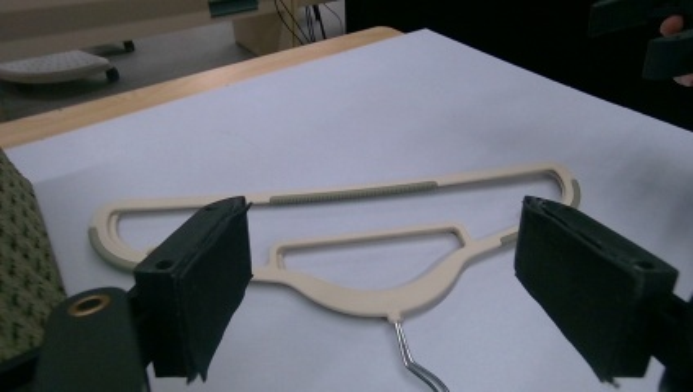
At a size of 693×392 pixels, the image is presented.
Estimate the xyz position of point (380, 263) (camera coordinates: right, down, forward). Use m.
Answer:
(0.026, 0.052, 0.266)

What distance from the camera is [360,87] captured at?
46.6cm

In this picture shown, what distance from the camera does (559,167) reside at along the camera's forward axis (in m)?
0.345

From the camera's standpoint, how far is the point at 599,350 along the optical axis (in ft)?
0.230

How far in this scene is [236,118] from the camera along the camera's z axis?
1.295 ft

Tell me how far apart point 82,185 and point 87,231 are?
0.192 ft

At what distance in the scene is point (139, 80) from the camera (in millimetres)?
1641

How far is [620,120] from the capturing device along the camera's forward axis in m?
0.446

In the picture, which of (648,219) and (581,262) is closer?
(581,262)

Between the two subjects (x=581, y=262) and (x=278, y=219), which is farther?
(x=278, y=219)

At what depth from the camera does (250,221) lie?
11.32 inches

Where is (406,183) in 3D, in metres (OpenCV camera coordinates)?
(0.056, -0.010, 0.324)

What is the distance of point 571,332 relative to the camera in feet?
0.255

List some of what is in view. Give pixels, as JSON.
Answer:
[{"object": "hanger", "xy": [368, 298]}]

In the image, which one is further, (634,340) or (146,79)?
(146,79)

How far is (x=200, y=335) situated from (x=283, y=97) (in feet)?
1.305

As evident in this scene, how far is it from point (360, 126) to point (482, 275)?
0.211 m

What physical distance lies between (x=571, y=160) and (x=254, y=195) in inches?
12.99
